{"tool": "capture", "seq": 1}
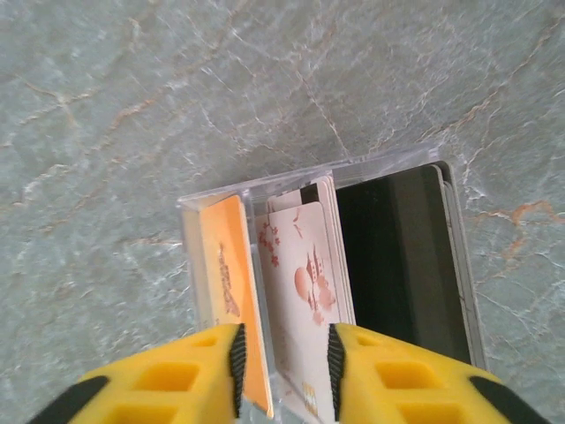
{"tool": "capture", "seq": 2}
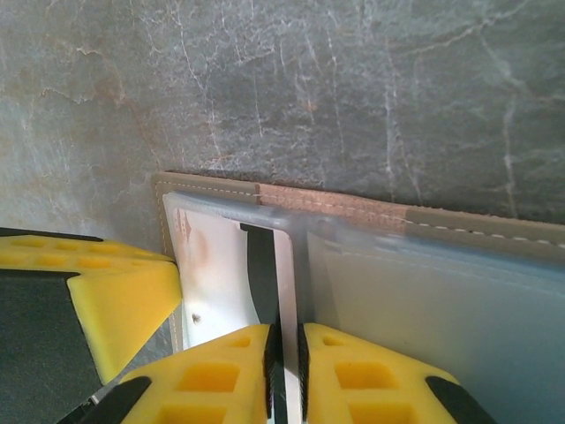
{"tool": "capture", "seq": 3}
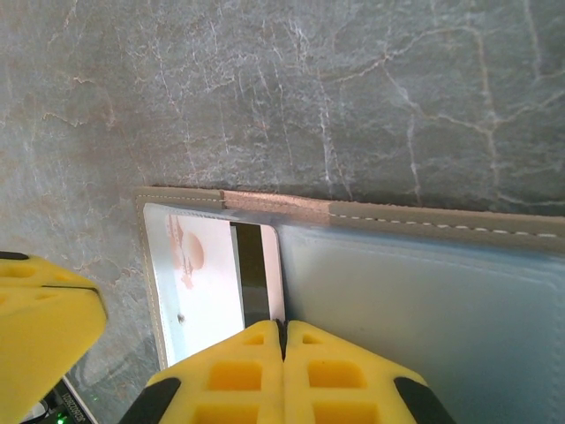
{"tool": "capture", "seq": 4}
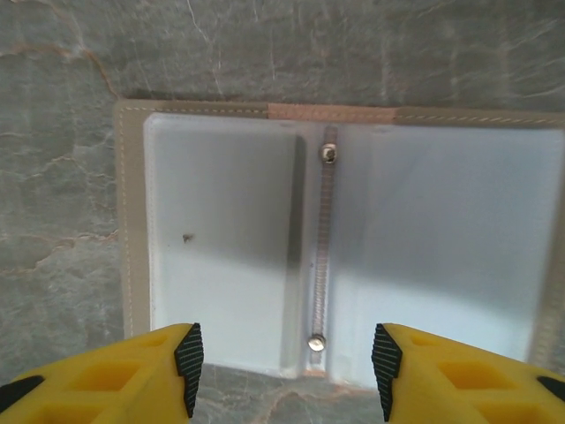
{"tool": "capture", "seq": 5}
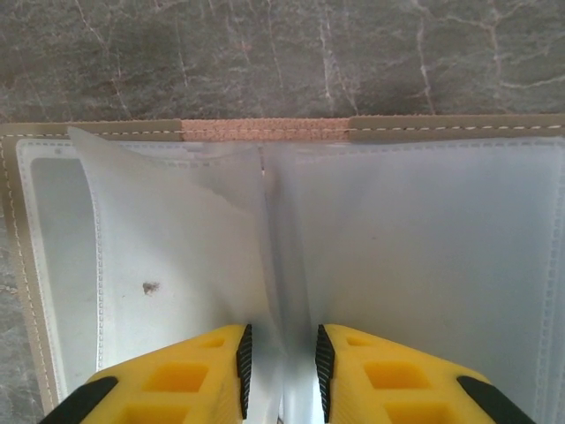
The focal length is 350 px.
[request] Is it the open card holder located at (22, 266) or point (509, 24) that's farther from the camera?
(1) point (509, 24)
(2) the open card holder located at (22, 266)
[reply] 2
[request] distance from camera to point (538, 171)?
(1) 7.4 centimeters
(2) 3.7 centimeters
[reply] 1
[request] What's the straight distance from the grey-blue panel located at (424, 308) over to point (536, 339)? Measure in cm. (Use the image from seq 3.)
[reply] 1.9 centimeters.
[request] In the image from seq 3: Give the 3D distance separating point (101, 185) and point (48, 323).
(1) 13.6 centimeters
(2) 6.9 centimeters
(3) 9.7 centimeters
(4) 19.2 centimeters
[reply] 3
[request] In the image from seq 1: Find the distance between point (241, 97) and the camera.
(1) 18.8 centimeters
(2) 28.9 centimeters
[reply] 1
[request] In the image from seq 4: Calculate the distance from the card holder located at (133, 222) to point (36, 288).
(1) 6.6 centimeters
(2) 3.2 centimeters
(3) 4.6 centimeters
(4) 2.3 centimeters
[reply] 1
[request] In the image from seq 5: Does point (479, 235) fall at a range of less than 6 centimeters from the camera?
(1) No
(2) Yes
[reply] 1
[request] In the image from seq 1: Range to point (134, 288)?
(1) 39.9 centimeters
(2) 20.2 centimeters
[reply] 2
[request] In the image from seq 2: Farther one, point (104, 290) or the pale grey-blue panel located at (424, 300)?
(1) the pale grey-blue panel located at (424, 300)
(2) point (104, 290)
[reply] 2
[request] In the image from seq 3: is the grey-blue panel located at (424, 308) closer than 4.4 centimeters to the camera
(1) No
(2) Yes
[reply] 1
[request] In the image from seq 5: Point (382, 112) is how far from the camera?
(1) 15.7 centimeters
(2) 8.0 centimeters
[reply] 2
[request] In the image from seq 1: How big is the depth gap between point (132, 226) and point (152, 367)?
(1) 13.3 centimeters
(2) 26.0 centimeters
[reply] 1
